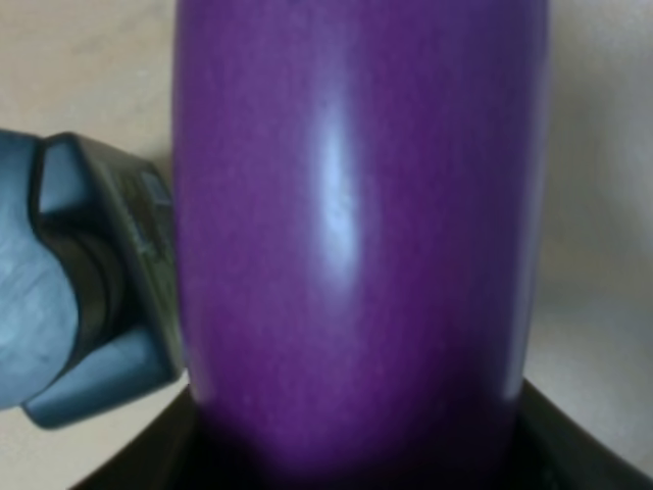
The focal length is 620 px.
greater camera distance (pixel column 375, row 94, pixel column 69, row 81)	Pixel column 69, row 81.
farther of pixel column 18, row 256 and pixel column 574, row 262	Pixel column 574, row 262.
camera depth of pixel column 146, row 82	234 millimeters.
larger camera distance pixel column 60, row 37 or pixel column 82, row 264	Pixel column 60, row 37.
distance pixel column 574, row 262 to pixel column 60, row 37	220 millimeters.
